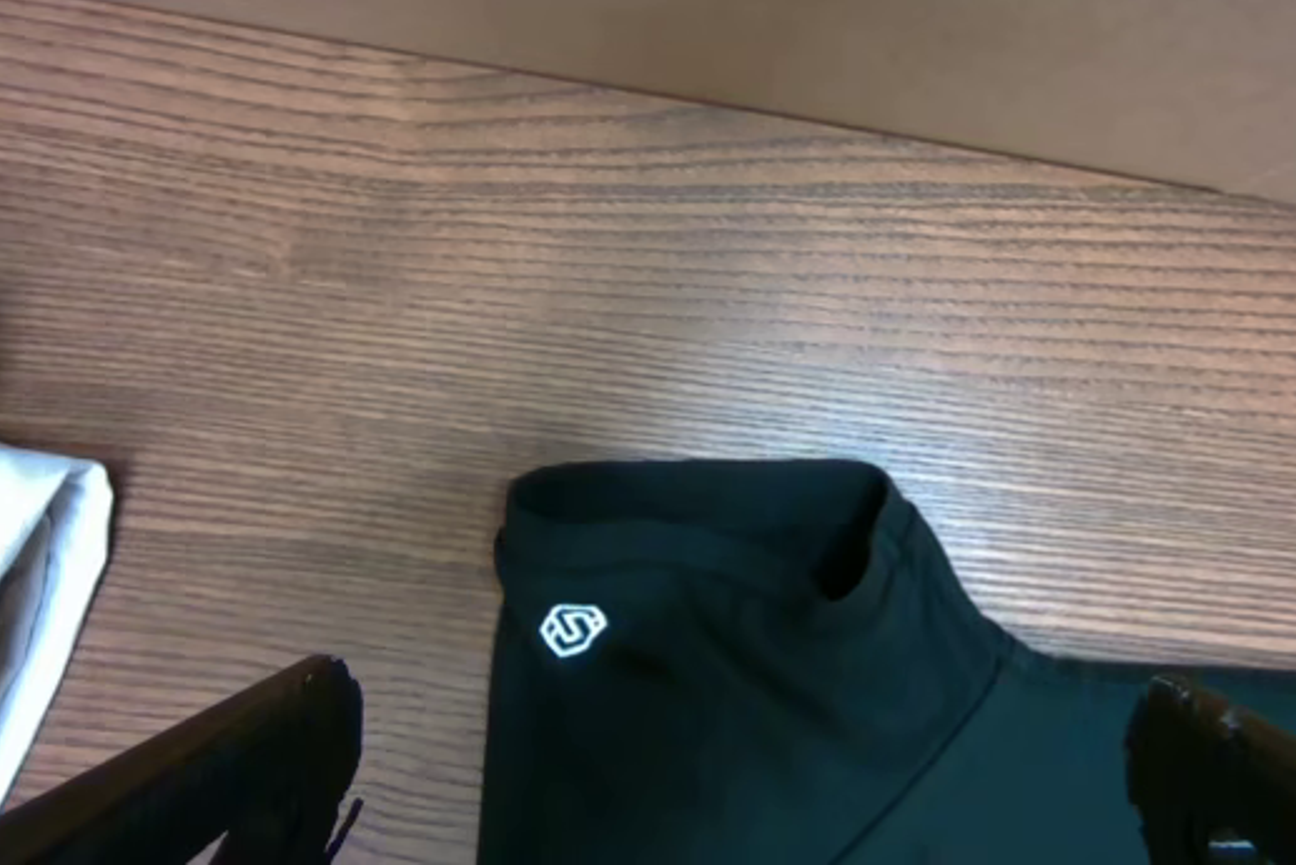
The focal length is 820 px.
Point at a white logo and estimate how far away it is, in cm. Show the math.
Position in the image: (572, 625)
Endpoints: (540, 630), (602, 630)
Size in pixels = 602 - 540 = 62 px
True size ≈ 1.9 cm
Depth = focal length * true size / size in pixels = 820 * 1.9 / 62 = 25.1 cm
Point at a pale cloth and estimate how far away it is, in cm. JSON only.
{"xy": [26, 497], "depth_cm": 21.3}
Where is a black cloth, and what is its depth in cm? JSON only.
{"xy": [800, 715], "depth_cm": 25.1}
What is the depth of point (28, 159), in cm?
25.5
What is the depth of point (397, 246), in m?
0.264
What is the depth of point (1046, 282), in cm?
28.6
